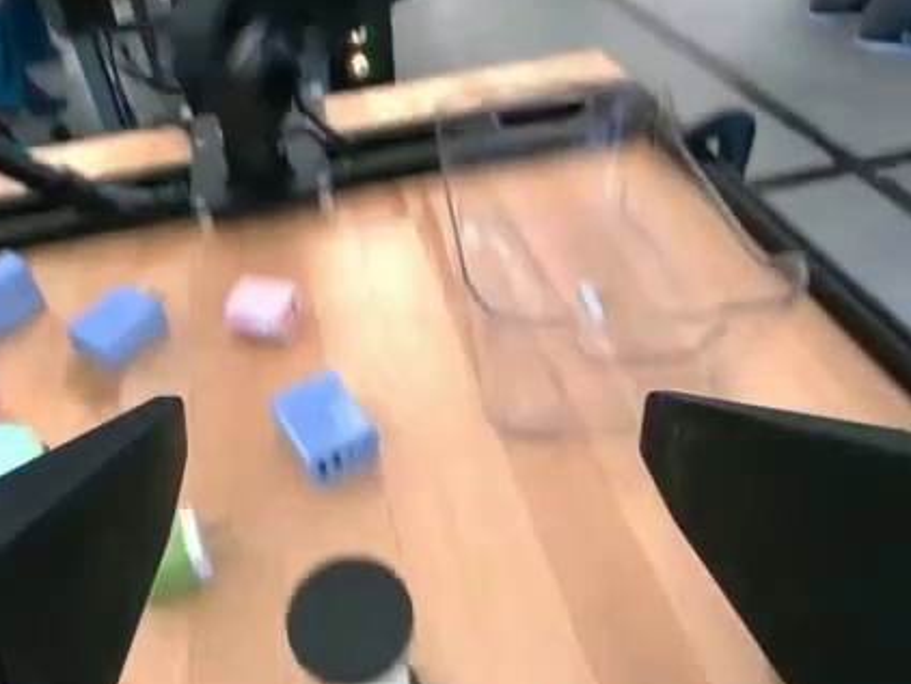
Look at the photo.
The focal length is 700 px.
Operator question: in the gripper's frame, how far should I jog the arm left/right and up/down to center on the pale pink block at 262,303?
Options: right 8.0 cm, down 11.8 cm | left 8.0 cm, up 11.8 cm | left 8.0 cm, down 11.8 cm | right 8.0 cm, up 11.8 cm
left 8.0 cm, down 11.8 cm

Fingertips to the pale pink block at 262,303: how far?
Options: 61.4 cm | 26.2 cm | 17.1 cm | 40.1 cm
40.1 cm

